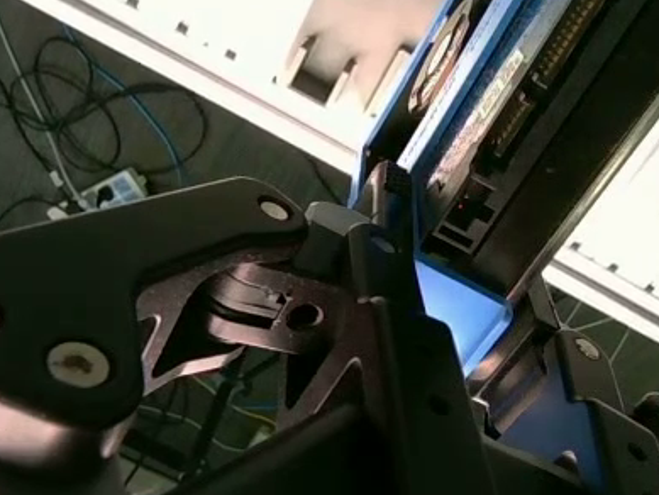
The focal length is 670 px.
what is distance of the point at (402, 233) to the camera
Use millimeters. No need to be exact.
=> 127 mm
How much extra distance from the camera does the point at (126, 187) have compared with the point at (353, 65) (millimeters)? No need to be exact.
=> 1024 mm
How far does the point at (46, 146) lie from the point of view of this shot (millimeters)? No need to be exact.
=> 1510 mm
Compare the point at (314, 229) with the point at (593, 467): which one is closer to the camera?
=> the point at (593, 467)
